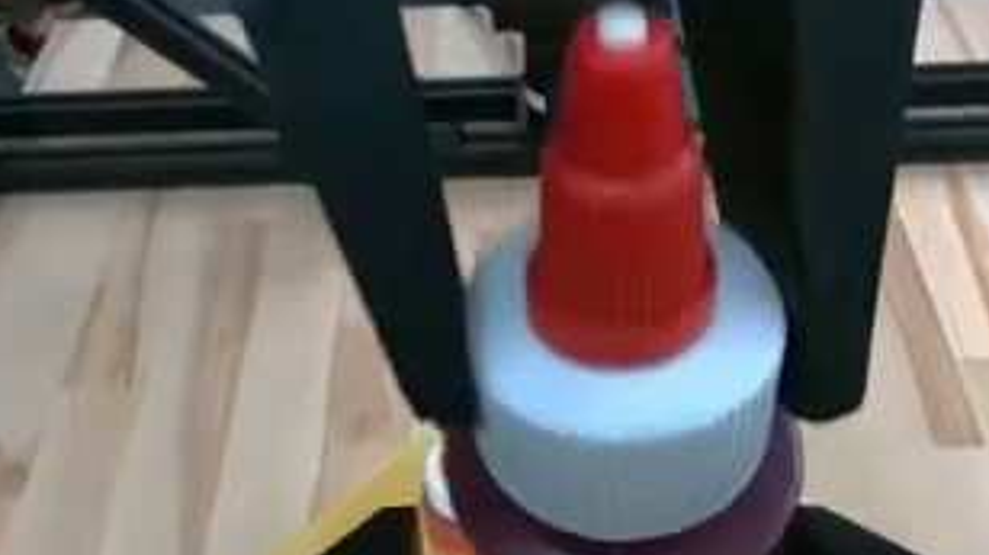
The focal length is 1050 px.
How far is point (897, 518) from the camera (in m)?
0.453
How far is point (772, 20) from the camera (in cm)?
8.2
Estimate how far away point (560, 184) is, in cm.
7.2
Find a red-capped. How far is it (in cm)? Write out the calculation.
Pixel: (624, 251)
Opposite edges: (621, 4), (621, 364)
Size in the image = 364 - 4 = 360 px
True size ~ 2.5 cm
Distance from the camera = focal length * true size / size in the image = 1050 * 2.5 / 360 = 7.3 cm
